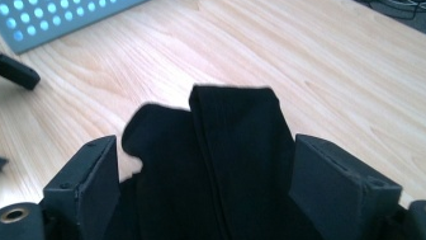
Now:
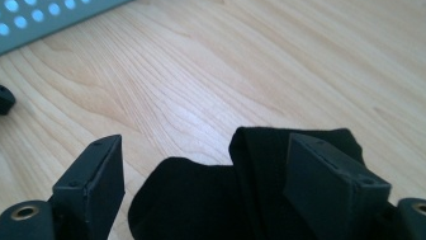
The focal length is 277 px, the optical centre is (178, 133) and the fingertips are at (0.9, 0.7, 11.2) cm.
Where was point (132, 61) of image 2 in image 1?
[127, 53]
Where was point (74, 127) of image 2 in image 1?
[84, 97]
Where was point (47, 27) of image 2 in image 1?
[63, 29]
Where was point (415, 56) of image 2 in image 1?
[342, 46]
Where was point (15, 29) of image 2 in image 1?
[40, 31]
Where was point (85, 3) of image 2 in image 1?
[91, 11]
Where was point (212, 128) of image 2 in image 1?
[184, 97]
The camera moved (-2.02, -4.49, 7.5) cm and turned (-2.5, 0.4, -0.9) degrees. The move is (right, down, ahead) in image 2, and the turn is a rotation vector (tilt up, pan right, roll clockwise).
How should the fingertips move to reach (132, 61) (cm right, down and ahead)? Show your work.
In image 1: (127, 53)
Lens distortion: small
With the camera's turn undone = (127, 53) rotated by (2.5, -0.4, 0.9) degrees = (126, 39)
Shift in y = 39 - 61 = -22 px
Pixels from centre = 39 - 133 = -94 px
Depth = (focal length * move down - pixels from centre * move ahead) / shift = (277 * (-4.49) - (-94) * 7.5) / (-22) = (-1243.73 - (-705)) / (-22) = -538.73 / (-22) = 24.5 cm
Right of the camera = (x - centre x) * depth / focal length = (132 - 178) * 24.5 / 277 = -4.1 cm
Down from the camera = (y - centre y) * depth / focal length = (61 - 133) * 24.5 / 277 = -6.4 cm
Offset = (right, down, depth) - fingertips = (-4.1, -6.4, 24.5) - (0.9, 0.7, 11.2) = (-5.0, -7.1, 13.3) cm
Would closing now pinch that exact spot? no
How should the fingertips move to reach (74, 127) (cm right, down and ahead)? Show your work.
In image 1: (84, 97)
Lens distortion: small
With the camera's turn undone = (84, 97) rotated by (2.5, -0.4, 0.9) degrees = (82, 83)
Shift in y = 83 - 127 = -44 px
Pixels from centre = 83 - 133 = -50 px
Depth = (focal length * move down - pixels from centre * move ahead) / shift = (277 * (-4.49) - (-50) * 7.5) / (-44) = (-1243.73 - (-375)) / (-44) = -868.73 / (-44) = 19.7 cm
Right of the camera = (x - centre x) * depth / focal length = (74 - 178) * 19.7 / 277 = -7.4 cm
Down from the camera = (y - centre y) * depth / focal length = (127 - 133) * 19.7 / 277 = -0.4 cm
Offset = (right, down, depth) - fingertips = (-7.4, -0.4, 19.7) - (0.9, 0.7, 11.2) = (-8.3, -1.1, 8.5) cm
Would closing now pinch that exact spot? no
